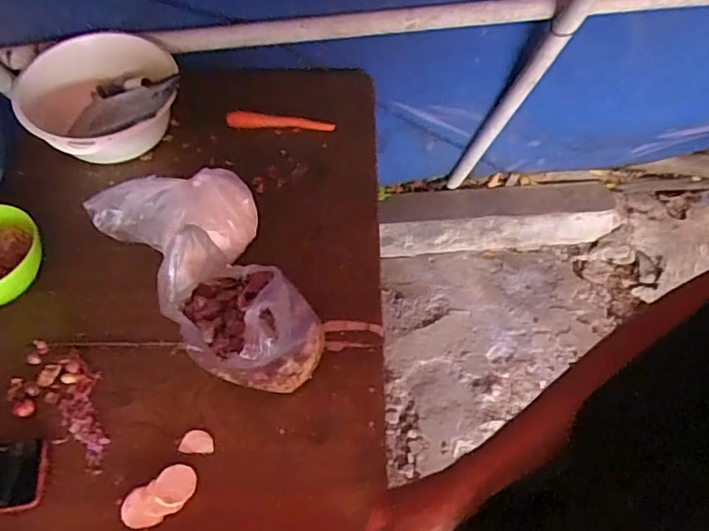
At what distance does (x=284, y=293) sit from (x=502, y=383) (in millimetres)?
1102

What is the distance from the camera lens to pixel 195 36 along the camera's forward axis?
3.318 feet

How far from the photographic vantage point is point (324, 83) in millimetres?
1160

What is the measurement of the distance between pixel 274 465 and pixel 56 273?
0.427m

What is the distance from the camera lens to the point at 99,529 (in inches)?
23.23

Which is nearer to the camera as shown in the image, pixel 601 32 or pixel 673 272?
pixel 601 32

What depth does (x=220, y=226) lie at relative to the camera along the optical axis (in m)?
0.742

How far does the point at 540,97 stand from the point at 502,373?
0.738 metres

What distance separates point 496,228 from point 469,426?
0.605m

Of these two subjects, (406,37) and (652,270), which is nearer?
(406,37)

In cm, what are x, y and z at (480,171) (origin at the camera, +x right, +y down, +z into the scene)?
(37.7, -28.3, 170.0)

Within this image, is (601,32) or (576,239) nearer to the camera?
(601,32)

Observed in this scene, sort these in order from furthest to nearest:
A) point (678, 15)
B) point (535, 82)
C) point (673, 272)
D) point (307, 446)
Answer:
point (673, 272) → point (535, 82) → point (678, 15) → point (307, 446)

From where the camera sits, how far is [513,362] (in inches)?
61.99

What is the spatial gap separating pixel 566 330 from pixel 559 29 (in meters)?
0.920

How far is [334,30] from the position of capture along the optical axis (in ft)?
3.272

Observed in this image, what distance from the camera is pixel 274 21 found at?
39.53 inches

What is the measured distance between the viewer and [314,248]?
890 millimetres

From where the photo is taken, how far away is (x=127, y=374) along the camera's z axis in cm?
70.4

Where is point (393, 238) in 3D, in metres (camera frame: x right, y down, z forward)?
(0.117, -0.083, 1.712)

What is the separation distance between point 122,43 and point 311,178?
0.419 metres

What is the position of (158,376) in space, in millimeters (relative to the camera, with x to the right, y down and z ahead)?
(-243, 137, 701)

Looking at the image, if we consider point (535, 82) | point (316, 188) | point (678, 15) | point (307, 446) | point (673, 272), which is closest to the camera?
point (307, 446)
